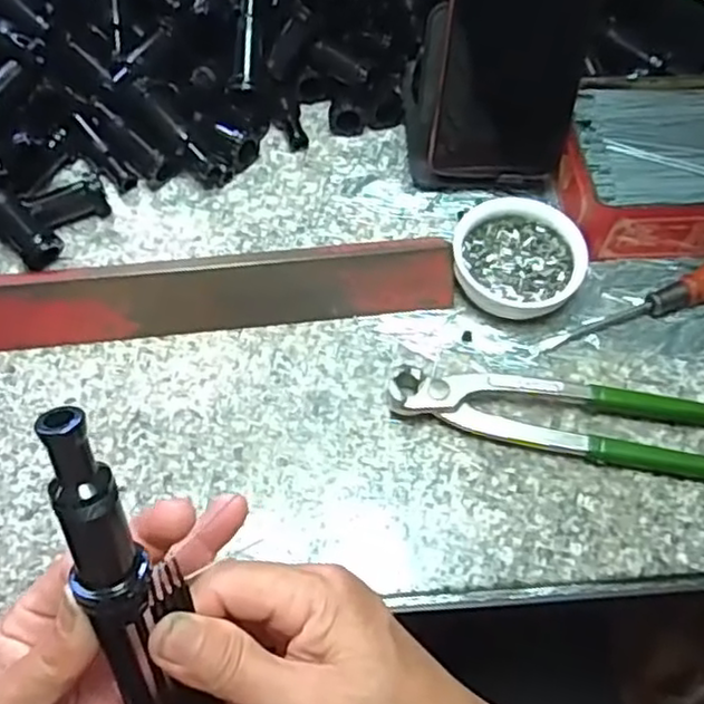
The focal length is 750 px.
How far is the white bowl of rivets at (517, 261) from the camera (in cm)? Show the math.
Edge pixels: (452, 258), (589, 258)
Actual size ≈ 7.7 cm
Size in the image = 589 - 452 = 137 px
Depth = focal length * actual size / size in the image = 750 * 7.7 / 137 = 42.2 cm
